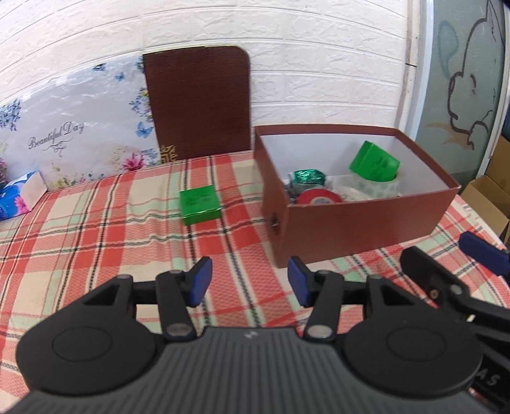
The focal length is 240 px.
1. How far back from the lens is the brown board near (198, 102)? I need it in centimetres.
roughly 44.2 centimetres
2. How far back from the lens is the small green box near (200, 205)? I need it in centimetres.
roughly 34.7 centimetres
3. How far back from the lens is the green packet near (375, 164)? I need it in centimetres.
roughly 33.9 centimetres
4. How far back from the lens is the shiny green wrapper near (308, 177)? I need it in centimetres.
roughly 34.3 centimetres
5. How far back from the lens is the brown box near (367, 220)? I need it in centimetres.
roughly 24.2 centimetres
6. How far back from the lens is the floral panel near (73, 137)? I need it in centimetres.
roughly 39.6 centimetres
